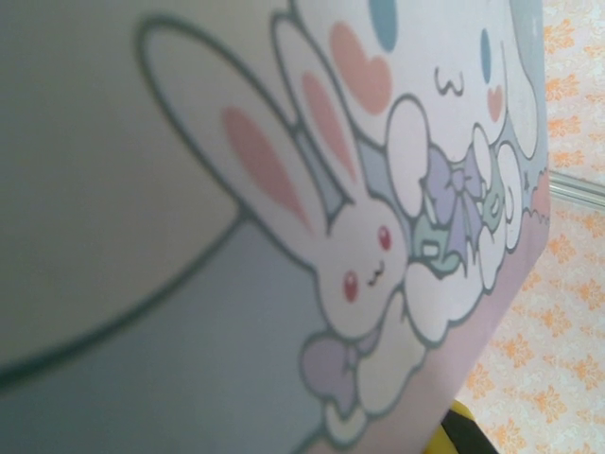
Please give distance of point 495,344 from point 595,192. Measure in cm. ~36.5 cm.
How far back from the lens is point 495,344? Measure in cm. ~65.2 cm.
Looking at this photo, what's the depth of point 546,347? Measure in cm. ~65.4 cm.
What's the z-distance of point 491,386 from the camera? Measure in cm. ~63.1 cm.
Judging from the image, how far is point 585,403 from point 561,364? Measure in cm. ~6.8 cm.
